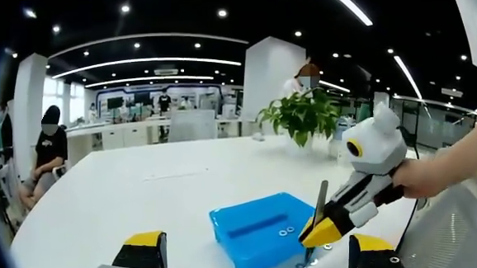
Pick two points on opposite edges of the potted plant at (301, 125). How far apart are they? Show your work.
Physical span: about 26.1 cm
Opposite edges: (291, 95), (309, 146)
Apparent span = sqrt((309 - 291)^2 + (146 - 95)^2) = 54 px
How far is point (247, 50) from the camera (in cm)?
355.5
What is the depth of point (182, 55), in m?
3.940
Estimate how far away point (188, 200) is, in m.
0.396
